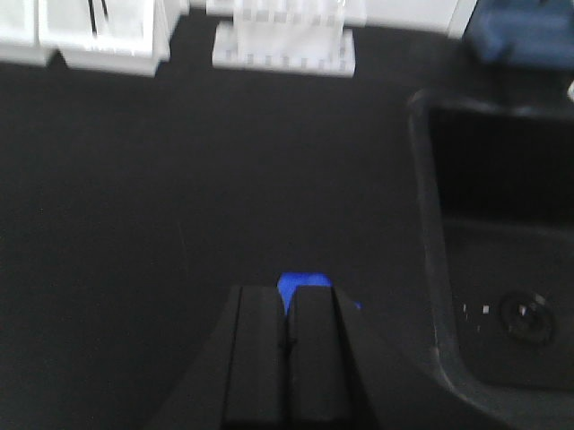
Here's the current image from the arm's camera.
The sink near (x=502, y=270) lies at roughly 0.77 metres from the camera.
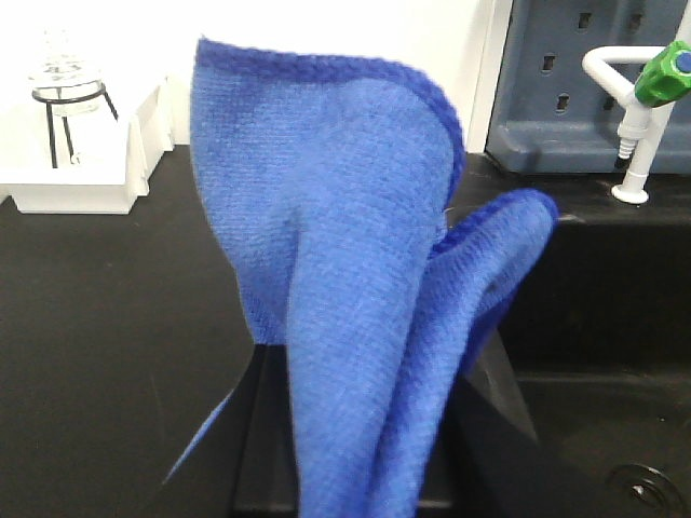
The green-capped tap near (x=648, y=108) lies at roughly 0.47 metres from the camera.
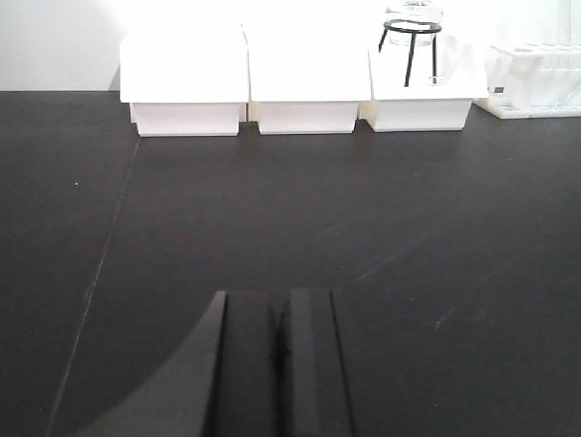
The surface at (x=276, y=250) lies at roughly 0.42 metres from the camera.
